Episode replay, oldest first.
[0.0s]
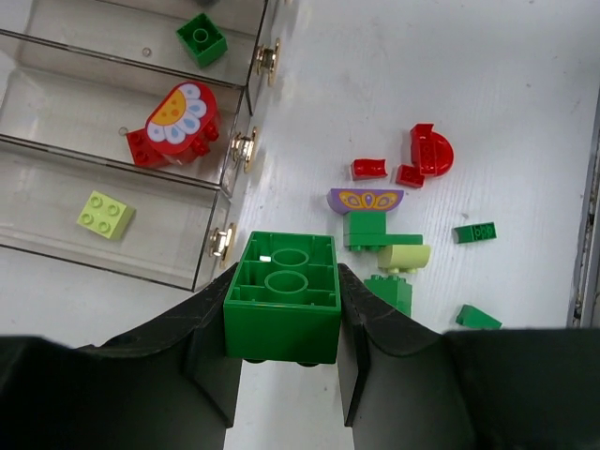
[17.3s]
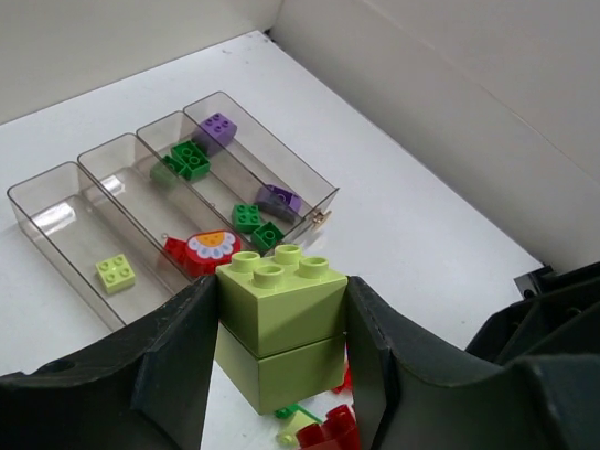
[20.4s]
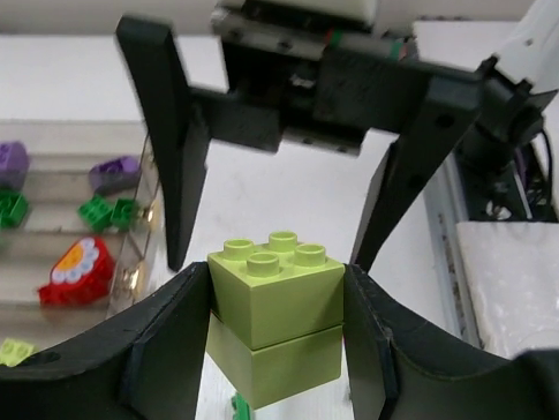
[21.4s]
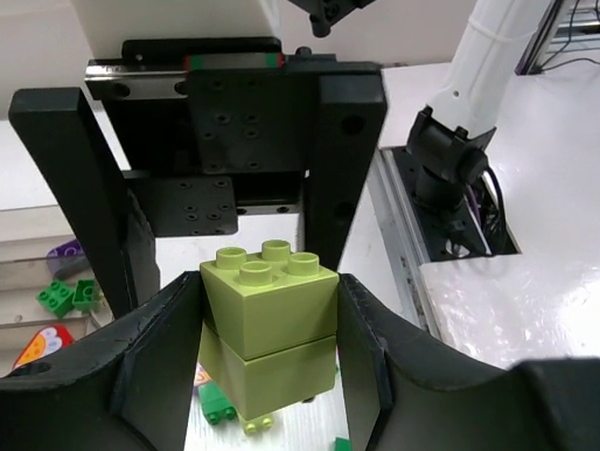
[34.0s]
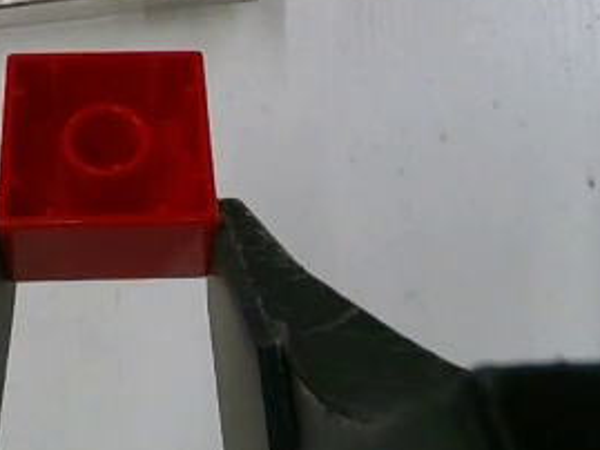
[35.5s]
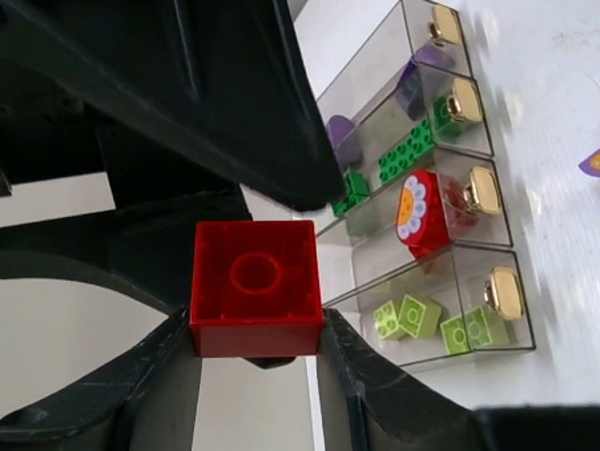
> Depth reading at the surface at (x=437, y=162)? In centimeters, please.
Approx. 41 centimeters
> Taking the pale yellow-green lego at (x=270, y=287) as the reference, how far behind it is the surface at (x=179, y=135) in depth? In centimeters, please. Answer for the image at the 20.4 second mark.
Approx. 8 centimeters
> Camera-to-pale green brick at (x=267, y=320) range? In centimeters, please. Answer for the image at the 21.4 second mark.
Approx. 12 centimeters
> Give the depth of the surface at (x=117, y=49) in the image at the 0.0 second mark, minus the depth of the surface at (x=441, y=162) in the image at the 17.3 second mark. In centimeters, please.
-47 centimeters
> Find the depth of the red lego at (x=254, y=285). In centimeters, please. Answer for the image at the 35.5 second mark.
Approx. 13 centimeters
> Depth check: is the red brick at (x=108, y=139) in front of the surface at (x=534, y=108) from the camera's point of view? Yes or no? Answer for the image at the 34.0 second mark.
Yes
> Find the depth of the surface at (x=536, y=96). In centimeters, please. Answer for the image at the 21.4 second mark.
Approx. 76 centimeters
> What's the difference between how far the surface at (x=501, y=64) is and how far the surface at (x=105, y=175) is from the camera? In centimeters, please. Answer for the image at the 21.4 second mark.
Approx. 29 centimeters
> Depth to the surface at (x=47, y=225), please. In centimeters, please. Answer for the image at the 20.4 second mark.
Approx. 54 centimeters
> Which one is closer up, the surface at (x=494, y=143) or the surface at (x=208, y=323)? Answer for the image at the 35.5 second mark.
The surface at (x=208, y=323)
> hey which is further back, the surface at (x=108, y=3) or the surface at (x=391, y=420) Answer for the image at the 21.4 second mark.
The surface at (x=108, y=3)
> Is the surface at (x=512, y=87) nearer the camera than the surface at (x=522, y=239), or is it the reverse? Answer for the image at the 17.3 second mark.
The surface at (x=512, y=87)
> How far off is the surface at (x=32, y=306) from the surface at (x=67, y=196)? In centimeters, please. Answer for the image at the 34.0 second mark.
Approx. 34 centimeters
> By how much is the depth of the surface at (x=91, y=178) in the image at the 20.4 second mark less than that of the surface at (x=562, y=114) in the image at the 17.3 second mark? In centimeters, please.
11 centimeters
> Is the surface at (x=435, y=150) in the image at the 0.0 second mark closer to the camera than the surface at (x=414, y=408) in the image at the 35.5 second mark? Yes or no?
No
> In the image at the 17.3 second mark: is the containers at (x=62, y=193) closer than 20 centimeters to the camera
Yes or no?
No
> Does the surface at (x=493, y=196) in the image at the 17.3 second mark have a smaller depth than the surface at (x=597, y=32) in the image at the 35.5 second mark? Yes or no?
No
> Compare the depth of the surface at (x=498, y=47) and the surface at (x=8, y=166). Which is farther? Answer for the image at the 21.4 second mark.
The surface at (x=8, y=166)
